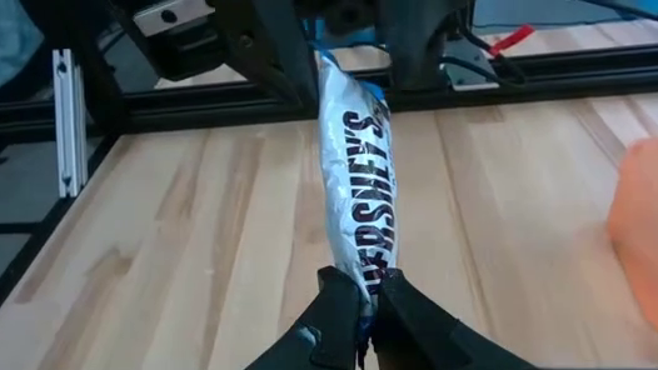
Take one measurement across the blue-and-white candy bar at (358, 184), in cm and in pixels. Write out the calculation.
Physical size ≈ 6.3 cm
Opposite edges: (349, 75), (371, 324)
Size in the image = √((371 − 349)² + (324 − 75)²) = 250 px
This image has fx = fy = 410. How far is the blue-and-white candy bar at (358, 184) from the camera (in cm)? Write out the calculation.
Depth = focal length × physical size ÷ size in the image = 410 × 6.3 ÷ 250 = 10.3 cm
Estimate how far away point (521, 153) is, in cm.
38.6
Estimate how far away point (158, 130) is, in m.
0.488
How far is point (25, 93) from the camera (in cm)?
222.4
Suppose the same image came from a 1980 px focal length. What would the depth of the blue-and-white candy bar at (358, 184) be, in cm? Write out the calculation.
Depth = focal length × physical size ÷ size in the image = 1980 × 6.3 ÷ 250 = 49.9 cm
